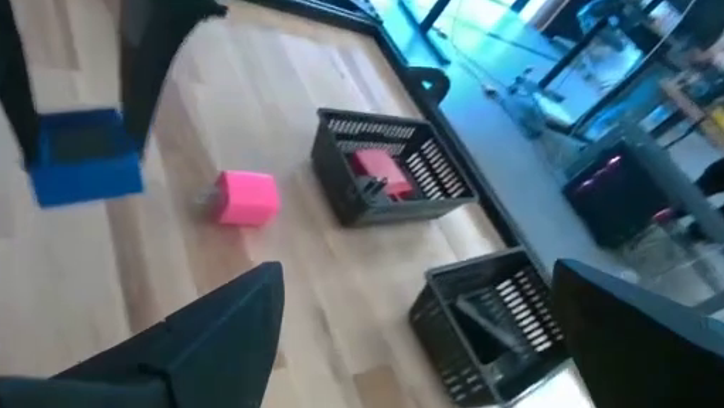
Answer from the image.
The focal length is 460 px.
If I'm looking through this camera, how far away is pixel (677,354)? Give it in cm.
6.6 cm.
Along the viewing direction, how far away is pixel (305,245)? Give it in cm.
38.3 cm.
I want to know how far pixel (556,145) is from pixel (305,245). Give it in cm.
350.6 cm.
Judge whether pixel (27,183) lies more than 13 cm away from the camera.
Yes.
